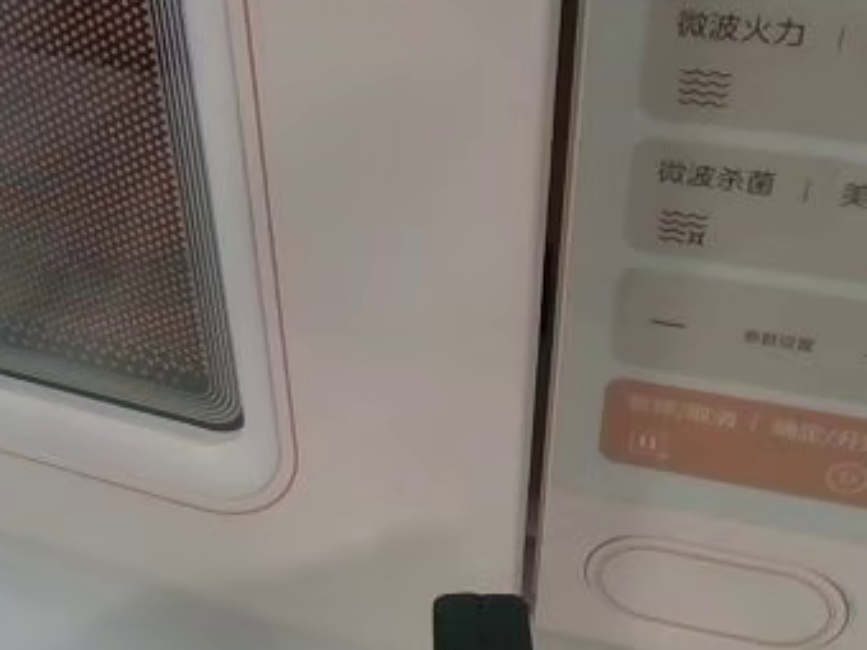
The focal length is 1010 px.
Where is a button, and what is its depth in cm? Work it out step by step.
Pixel: (717, 592)
Opposite edges: (588, 563), (846, 623)
Size in the image = sqrt((846 - 588)**2 + (623 - 563)**2) = 265 px
Real size ~ 5.7 cm
Distance = focal length * real size / size in the image = 1010 * 5.7 / 265 = 21.7 cm
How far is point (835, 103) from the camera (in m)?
0.155
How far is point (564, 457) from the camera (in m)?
0.212
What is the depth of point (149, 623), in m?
0.266
